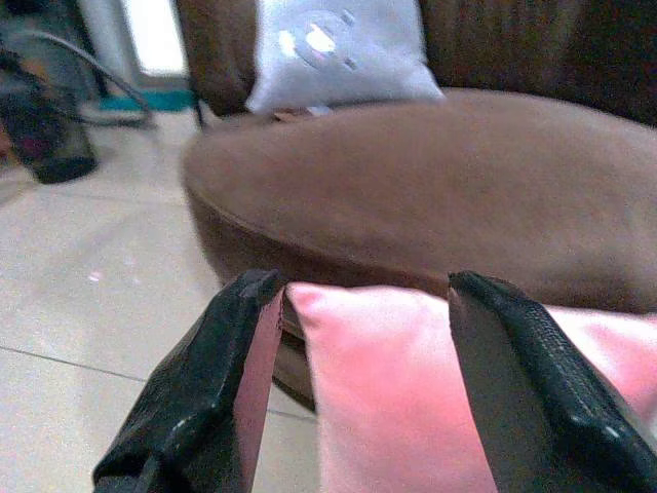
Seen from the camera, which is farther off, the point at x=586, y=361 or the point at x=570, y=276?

My answer is the point at x=570, y=276.

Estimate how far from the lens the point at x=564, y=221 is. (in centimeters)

Depth: 36.3 centimetres.

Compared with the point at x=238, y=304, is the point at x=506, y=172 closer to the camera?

No

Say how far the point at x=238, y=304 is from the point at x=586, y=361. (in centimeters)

The distance is about 5.9 centimetres.

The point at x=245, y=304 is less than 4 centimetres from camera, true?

No

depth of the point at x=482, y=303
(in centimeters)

It's roughly 8.2 centimetres from the lens.

